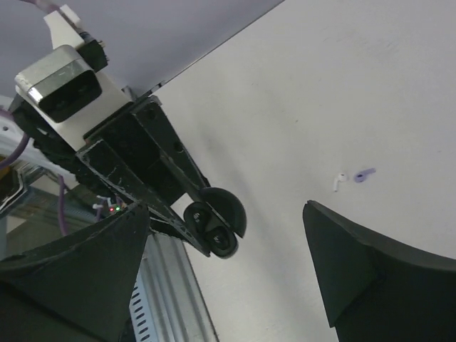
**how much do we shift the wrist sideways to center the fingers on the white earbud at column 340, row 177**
0.165 m to the right

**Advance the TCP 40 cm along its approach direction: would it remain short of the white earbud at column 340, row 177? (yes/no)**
no

